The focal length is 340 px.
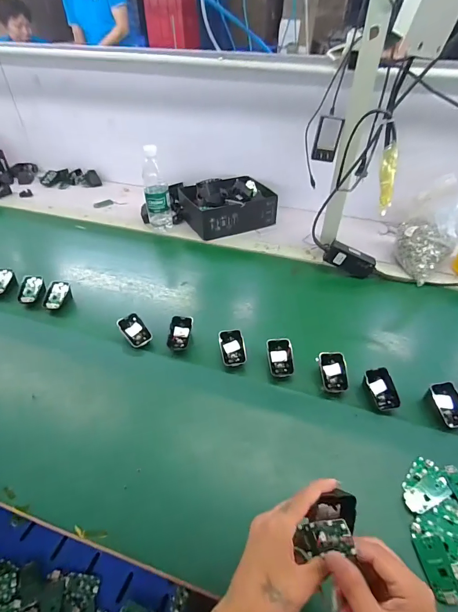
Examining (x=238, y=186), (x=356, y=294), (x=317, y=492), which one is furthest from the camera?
(x=238, y=186)

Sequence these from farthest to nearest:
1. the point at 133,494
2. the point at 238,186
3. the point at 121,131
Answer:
the point at 121,131, the point at 238,186, the point at 133,494

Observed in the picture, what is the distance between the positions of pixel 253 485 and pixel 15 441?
373 millimetres

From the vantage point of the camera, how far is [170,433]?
55.5 centimetres

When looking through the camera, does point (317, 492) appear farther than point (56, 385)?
No

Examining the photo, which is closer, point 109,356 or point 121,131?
point 109,356

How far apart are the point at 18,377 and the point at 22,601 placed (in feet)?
1.206

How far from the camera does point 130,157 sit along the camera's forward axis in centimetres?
120.0

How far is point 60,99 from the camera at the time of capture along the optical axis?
3.821 feet

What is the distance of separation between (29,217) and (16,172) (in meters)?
0.415

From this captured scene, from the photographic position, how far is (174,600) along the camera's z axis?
21.93 inches

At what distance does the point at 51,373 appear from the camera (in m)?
0.627

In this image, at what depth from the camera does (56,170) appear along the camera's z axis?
129.1 centimetres

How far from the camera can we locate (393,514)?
45.3 centimetres

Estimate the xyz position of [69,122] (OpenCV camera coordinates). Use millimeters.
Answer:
(-568, -655, 1197)

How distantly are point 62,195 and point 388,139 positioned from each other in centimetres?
112.7

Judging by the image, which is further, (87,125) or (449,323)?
(87,125)

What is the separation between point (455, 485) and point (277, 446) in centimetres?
24.7

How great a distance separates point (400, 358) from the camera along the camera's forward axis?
2.862 ft

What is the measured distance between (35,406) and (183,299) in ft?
1.153

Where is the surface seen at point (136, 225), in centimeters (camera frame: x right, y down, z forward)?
(-28.1, -24.4, 101.8)

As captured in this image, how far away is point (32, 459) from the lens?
1.670 ft

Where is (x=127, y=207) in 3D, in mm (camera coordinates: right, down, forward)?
(-330, -321, 1089)
